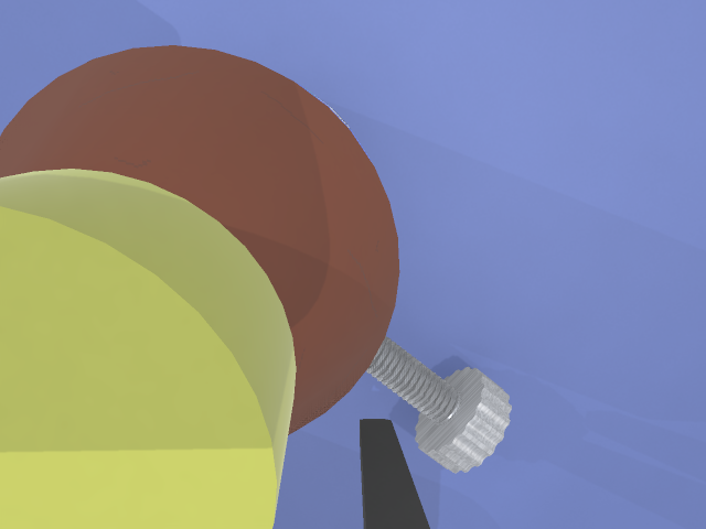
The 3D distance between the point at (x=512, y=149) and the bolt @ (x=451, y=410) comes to 7.6 cm.
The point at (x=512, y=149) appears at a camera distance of 14.9 cm.
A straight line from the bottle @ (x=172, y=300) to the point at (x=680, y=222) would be 16.9 cm long.
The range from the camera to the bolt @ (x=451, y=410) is 14.9 cm.
